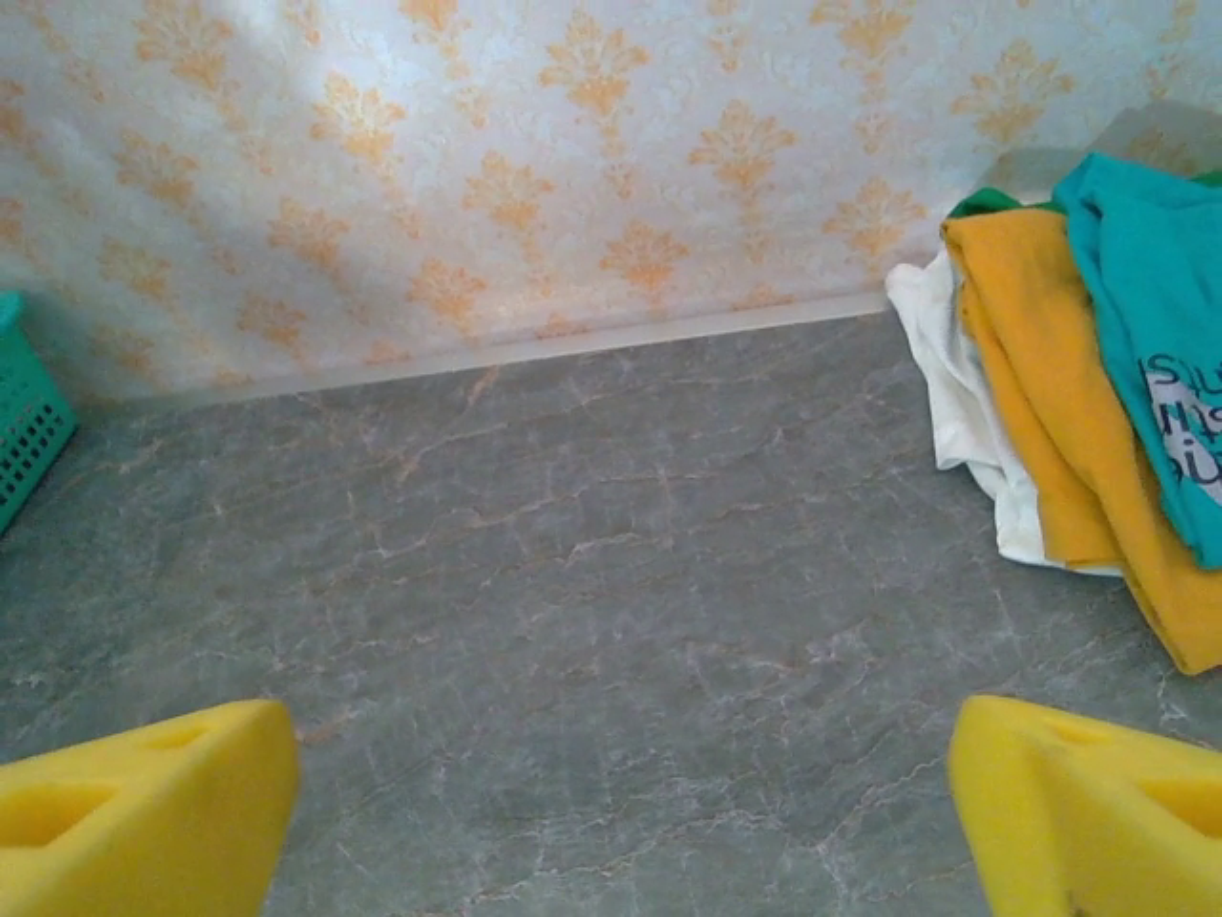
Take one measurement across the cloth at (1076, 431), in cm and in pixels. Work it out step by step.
True span: about 21.5 cm
Edges: (982, 216), (1180, 667)
Apparent span = sqrt((1180 - 982)^2 + (667 - 216)^2) = 493 px
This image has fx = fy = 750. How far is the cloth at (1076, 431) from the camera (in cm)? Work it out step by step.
Depth = focal length * true span / apparent span = 750 * 21.5 / 493 = 32.7 cm
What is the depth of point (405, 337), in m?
0.553
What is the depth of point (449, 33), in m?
0.385
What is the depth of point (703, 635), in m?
0.350
